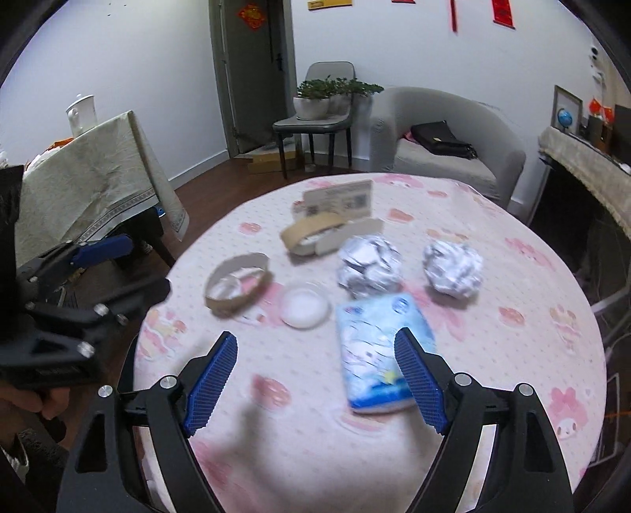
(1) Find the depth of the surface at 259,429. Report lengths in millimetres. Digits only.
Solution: 117
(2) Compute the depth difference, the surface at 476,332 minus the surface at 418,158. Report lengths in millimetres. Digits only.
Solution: -726
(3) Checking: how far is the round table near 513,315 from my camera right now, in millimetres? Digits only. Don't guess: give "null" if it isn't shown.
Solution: 156
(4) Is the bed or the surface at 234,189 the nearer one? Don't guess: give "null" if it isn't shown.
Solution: null
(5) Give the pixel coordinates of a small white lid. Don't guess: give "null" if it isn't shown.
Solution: 306,307
